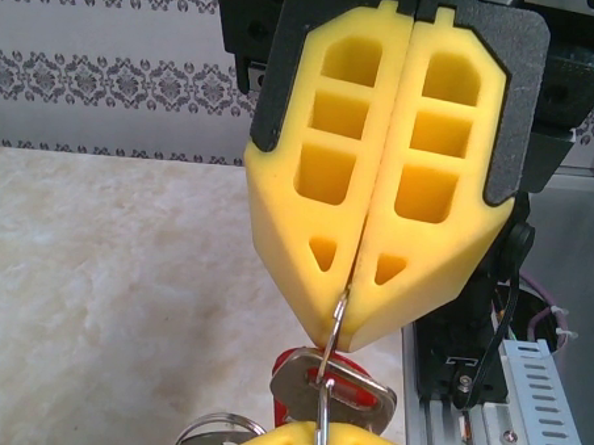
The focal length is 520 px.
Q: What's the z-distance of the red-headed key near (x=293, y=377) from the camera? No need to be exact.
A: That's 10 cm.
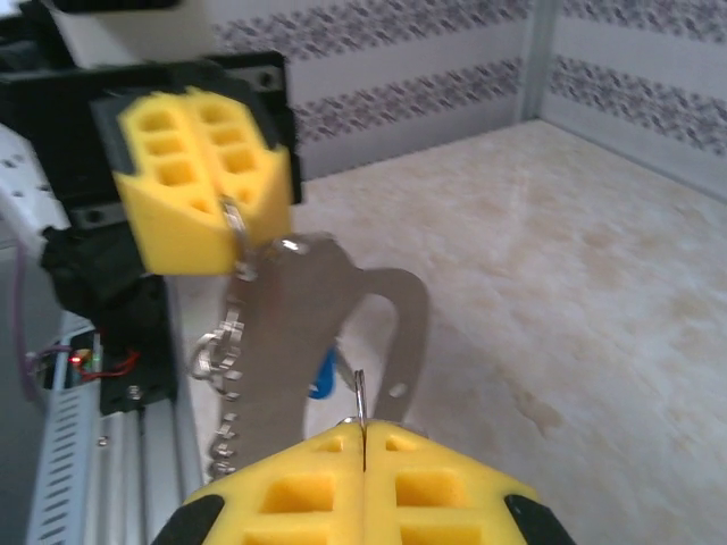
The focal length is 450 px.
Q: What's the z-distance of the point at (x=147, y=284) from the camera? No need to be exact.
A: That's 43 cm.
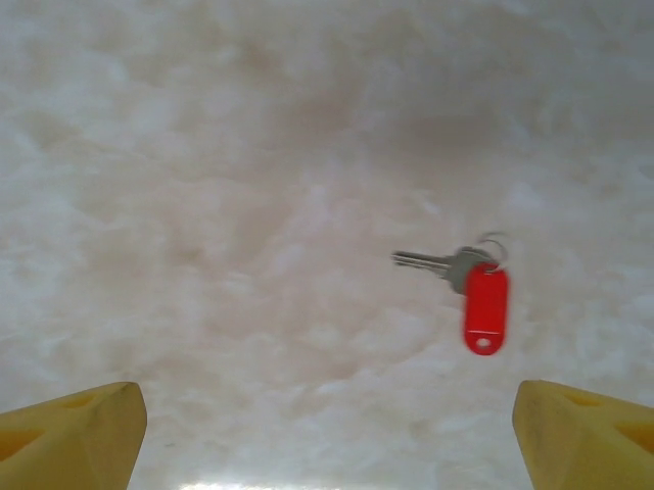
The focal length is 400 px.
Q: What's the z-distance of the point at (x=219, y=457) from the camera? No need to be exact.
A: That's 24 cm.
